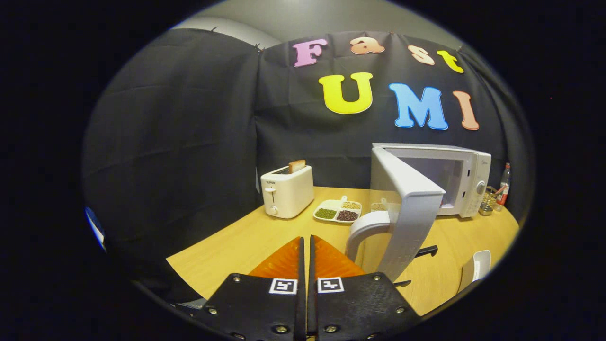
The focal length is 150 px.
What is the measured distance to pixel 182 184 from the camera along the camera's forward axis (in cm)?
53.5

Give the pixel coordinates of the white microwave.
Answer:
[467,183]

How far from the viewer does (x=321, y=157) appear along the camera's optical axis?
32.67 inches

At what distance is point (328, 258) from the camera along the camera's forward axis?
9.9 cm

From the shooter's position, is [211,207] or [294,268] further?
[211,207]

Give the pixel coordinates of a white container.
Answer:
[475, 270]

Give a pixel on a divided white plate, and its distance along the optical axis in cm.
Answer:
(338, 210), 49.7 cm

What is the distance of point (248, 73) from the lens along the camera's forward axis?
724 millimetres

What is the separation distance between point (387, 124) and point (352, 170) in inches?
13.74

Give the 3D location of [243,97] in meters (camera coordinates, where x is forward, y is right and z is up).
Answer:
(0.745, -0.373, 0.531)

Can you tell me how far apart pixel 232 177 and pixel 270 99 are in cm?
57.6

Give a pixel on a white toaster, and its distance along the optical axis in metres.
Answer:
(286, 191), 0.446 metres

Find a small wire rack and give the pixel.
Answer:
(487, 201)

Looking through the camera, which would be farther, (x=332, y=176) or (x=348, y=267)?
(x=332, y=176)

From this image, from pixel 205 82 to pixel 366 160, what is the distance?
986mm

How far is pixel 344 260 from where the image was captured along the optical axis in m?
0.094

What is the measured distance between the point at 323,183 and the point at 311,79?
720 mm

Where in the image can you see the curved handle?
[367, 229]

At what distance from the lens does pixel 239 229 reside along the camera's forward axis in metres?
0.425

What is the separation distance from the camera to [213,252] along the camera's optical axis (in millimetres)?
305

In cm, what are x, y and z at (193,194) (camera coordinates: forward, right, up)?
(58.7, -53.6, -10.0)

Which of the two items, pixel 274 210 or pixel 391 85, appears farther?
pixel 391 85

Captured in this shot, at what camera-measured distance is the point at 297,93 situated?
796 millimetres
